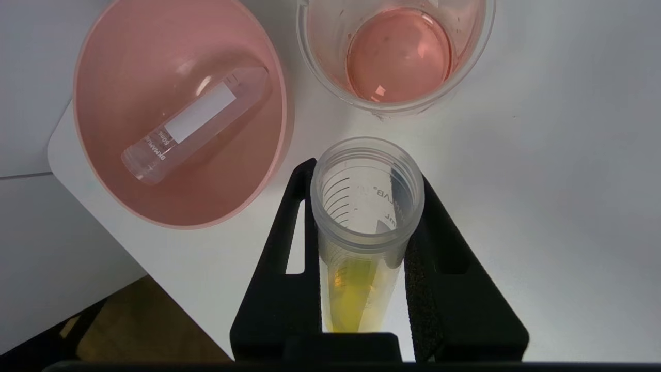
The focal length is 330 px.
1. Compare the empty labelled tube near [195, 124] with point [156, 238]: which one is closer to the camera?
The empty labelled tube near [195, 124].
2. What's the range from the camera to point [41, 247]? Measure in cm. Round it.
About 42 centimeters.
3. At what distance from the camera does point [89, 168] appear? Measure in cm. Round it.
About 32 centimeters.
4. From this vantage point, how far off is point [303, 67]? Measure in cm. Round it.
About 26 centimeters.
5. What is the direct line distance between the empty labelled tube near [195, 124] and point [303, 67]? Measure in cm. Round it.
About 9 centimeters.
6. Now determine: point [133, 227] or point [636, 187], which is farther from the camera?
Point [133, 227].
